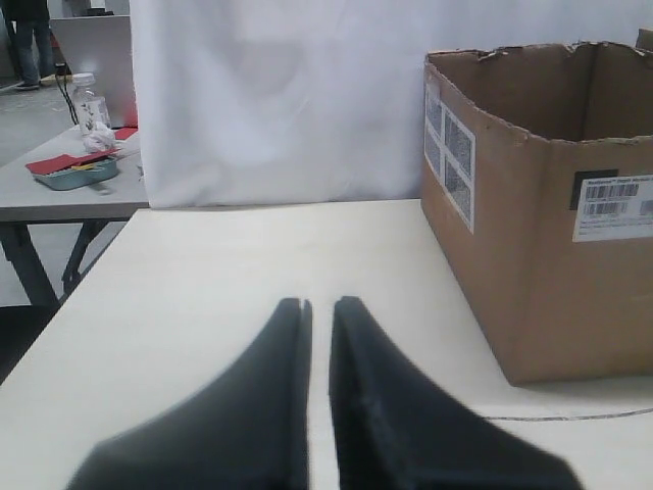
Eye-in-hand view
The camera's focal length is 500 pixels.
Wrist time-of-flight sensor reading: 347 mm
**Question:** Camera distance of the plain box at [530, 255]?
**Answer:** about 13.5 in

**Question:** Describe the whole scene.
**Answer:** A pale tabletop fills most of the view, with an open brown cardboard box on the right and a white sheet-like backdrop behind it. Dark gripper fingers reach in from the bottom edge. At the back left is another table with a clear bottle and some other items on it, and part of a person's legs can be seen beyond it.

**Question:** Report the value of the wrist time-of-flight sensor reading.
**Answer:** 347 mm

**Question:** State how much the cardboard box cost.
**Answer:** Can't tell from the photo.

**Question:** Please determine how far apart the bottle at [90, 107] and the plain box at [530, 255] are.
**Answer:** about 43.3 in

